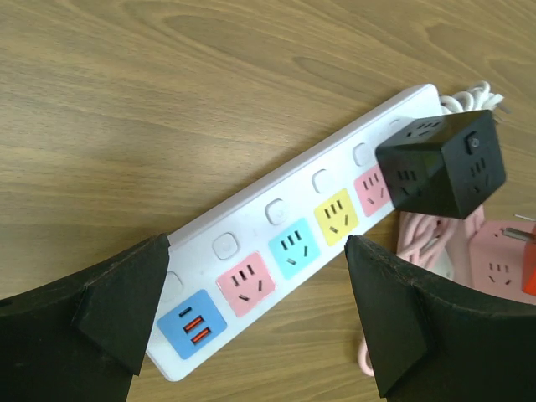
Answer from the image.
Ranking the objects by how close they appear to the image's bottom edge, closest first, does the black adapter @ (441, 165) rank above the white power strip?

no

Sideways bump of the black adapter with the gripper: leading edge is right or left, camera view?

right

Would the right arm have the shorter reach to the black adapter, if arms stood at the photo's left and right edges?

yes

